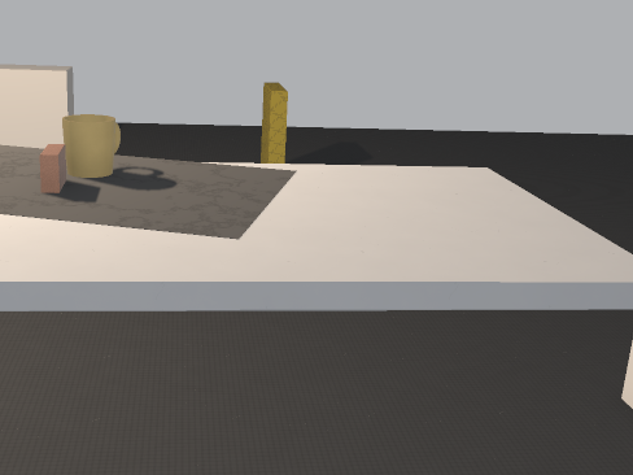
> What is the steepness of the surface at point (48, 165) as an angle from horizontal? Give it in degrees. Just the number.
90
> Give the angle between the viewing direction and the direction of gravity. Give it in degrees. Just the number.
73
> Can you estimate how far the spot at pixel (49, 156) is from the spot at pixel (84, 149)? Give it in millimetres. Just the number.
91
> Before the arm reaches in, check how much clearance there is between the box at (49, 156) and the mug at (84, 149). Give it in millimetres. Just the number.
19
